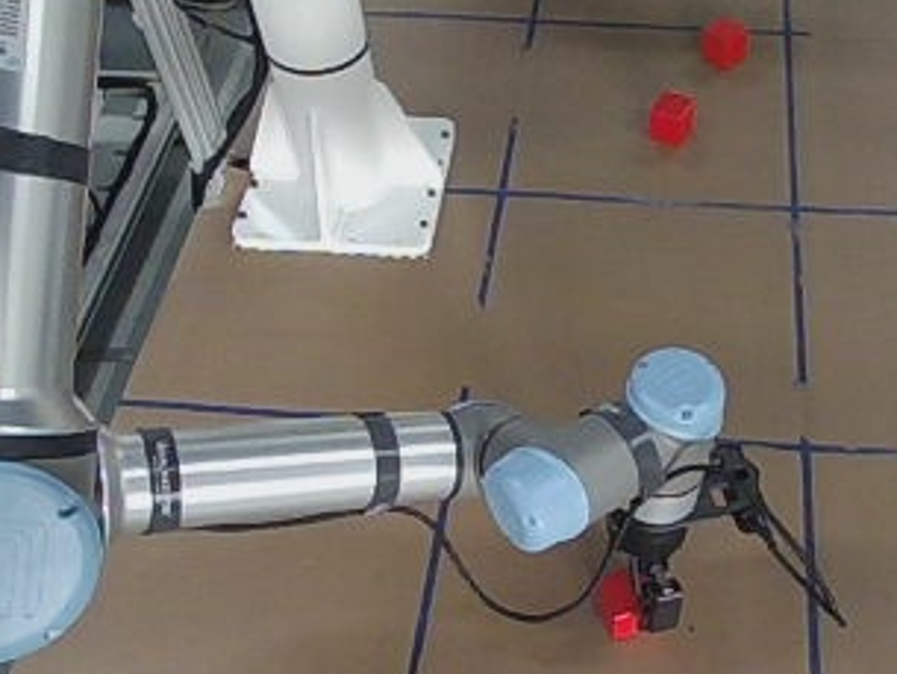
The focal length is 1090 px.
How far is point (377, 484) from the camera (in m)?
0.845
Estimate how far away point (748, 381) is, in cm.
129.7
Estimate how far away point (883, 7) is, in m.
1.737
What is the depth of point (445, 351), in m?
1.318
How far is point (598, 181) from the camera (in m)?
1.501
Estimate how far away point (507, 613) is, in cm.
111.3
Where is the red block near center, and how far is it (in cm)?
(672, 116), 151.8 cm
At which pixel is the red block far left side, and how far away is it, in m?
(724, 39), 1.621 m
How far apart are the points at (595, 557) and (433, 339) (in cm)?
36.7
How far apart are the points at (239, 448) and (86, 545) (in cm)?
20.8
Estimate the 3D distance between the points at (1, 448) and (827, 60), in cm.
141.4
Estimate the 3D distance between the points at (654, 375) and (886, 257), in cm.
70.6
